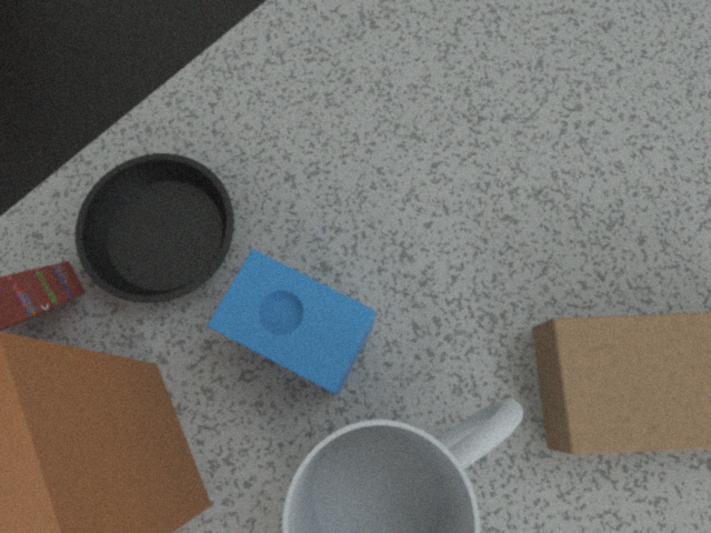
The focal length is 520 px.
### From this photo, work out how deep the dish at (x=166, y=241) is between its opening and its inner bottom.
1.6 centimetres.

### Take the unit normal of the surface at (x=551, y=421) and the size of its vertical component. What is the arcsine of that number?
0 degrees.

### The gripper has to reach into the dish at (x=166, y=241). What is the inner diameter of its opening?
8.0 centimetres.

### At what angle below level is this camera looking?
75 degrees.

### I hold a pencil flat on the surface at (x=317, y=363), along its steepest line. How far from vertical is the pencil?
90 degrees.

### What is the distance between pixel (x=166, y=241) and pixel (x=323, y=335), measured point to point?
12.6 centimetres.

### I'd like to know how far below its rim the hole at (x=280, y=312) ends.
0.4 centimetres.

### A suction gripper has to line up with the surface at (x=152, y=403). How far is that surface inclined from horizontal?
90 degrees.

